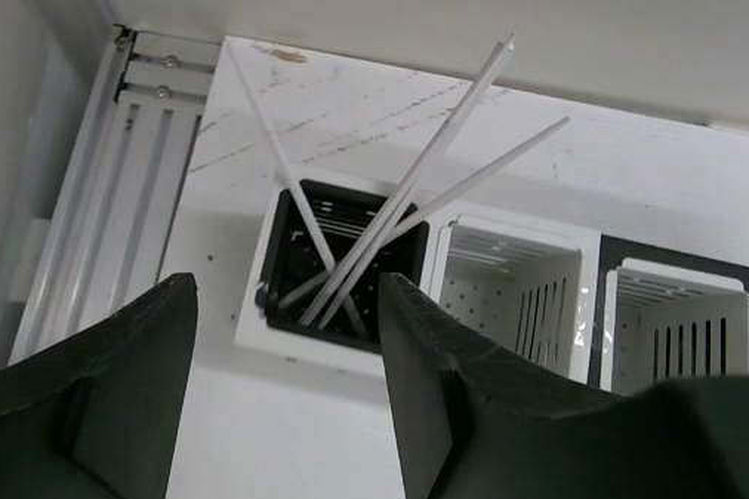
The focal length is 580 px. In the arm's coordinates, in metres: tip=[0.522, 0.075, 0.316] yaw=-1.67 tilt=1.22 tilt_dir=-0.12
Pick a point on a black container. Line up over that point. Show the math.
Black container: at (347, 212)
Going straight down, the gripper lands at: (284, 352)
Gap right in the image: about 0.036 m
Gap up in the image: about 0.082 m
Image right, in the arm's axes = (cos(yaw), sin(yaw)) = (cos(-1.67), sin(-1.67)) = (-0.099, -0.995)
Image up, in the arm's axes = (-sin(yaw), cos(yaw)) = (0.995, -0.099)
Move = gap right * image right + gap up * image up = 0.036 * (-0.099, -0.995) + 0.082 * (0.995, -0.099) = (0.078, -0.044) m
Target = tip + move = (0.522, 0.075) + (0.078, -0.044) = (0.600, 0.031) m
Distance to move = sqrt(0.078^2 + (-0.044)^2) = 0.090 m
Already lined up (within 0.02 m)? 0.090 >= 0.02, so no
